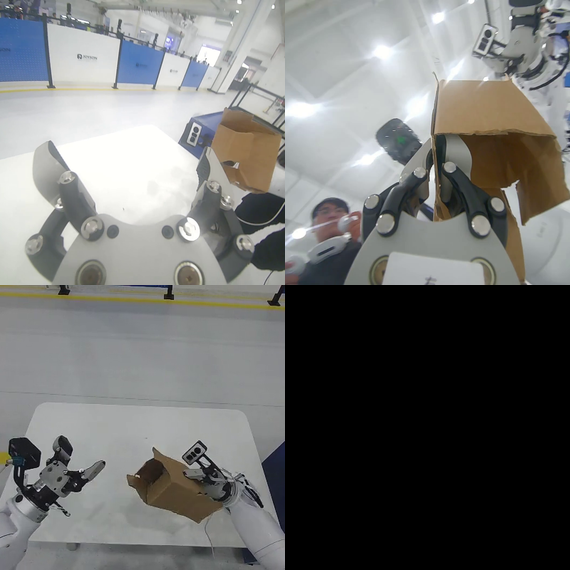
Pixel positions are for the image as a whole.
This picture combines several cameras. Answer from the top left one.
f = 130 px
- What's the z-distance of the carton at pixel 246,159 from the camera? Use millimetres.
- I'd say 177 millimetres.
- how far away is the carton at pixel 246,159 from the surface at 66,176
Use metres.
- About 0.217 metres.
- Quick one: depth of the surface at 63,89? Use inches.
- It's 104.5 inches away.
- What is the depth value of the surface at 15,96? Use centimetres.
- About 203.3 centimetres.
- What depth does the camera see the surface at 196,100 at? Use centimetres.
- 436.0 centimetres.
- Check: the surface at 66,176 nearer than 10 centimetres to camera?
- Yes
